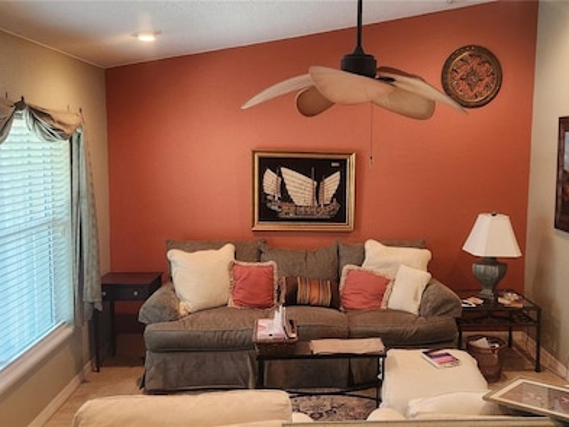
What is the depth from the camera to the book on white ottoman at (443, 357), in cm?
353.3
